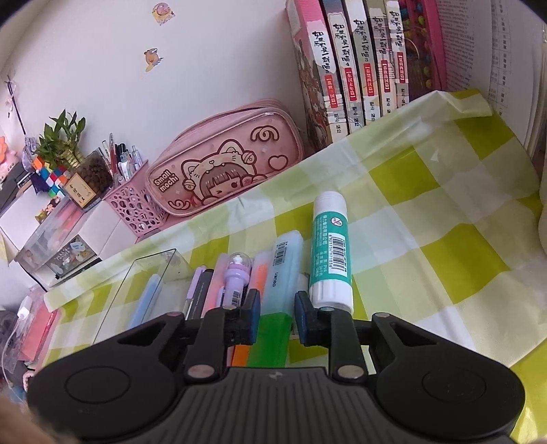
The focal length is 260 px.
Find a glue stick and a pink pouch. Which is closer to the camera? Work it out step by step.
Glue stick: at (331, 290), depth ≈ 15.0 cm
Pink pouch: at (230, 151), depth ≈ 31.0 cm
Depths: 15.0 < 31.0
Answer: glue stick
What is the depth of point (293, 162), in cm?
32.9
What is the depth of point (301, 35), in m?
0.194
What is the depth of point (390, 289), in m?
0.161
